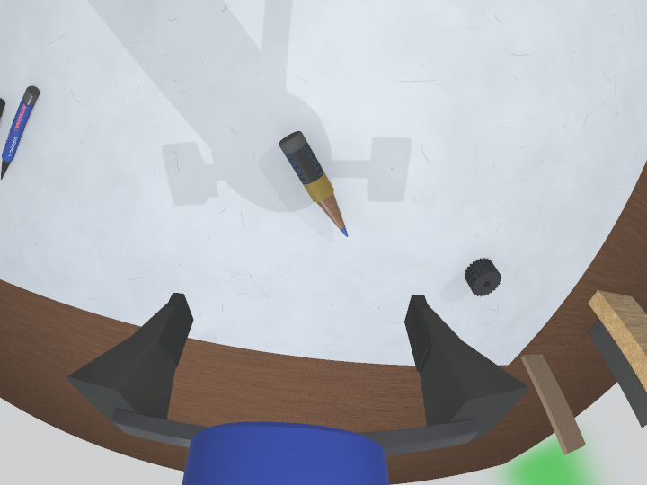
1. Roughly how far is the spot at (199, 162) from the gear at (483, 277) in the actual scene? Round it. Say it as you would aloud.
Ten inches.
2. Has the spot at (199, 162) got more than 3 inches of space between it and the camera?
Yes.
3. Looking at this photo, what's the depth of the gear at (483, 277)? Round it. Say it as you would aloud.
Ten inches.
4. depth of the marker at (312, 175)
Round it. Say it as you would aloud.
Eight inches.
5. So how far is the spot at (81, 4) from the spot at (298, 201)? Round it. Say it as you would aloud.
Nine inches.
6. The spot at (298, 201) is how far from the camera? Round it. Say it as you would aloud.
Nine inches.
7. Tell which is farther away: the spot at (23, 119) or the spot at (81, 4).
The spot at (23, 119).
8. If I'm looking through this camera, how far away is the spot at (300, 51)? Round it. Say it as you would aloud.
Seven inches.
